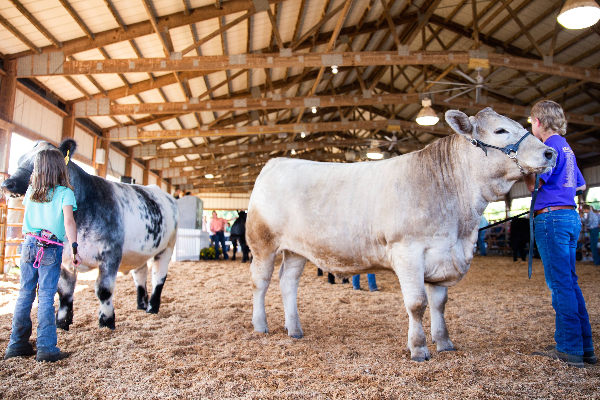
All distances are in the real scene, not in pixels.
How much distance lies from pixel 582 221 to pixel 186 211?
1216 centimetres

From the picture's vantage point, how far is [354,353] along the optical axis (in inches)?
102

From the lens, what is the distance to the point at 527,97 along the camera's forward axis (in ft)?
50.3

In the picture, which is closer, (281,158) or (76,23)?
(281,158)

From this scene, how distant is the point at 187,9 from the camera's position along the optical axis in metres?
8.63

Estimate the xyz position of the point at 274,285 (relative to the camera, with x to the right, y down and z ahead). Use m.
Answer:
(-0.40, 1.37, 6.21)

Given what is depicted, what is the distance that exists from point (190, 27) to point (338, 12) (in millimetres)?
3588

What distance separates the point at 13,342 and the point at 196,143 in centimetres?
1909

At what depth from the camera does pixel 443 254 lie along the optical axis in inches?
93.6

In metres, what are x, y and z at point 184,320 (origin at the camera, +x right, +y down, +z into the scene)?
(-1.07, 1.12, 3.59)

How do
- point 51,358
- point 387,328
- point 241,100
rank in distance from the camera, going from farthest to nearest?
point 241,100
point 387,328
point 51,358

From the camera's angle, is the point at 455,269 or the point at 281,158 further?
the point at 281,158

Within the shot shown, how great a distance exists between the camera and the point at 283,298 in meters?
3.22

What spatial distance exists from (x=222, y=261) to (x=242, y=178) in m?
18.1

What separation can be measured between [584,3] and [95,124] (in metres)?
15.3

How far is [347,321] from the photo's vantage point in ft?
11.8

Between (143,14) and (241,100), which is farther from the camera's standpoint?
(241,100)

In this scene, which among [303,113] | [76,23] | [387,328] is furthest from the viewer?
[303,113]

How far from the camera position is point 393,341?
9.48 feet

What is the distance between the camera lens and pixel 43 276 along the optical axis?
237 cm

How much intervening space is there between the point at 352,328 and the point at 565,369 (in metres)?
1.58

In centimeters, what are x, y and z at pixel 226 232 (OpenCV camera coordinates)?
(-481, 214, 2512)

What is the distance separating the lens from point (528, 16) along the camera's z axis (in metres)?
10.9
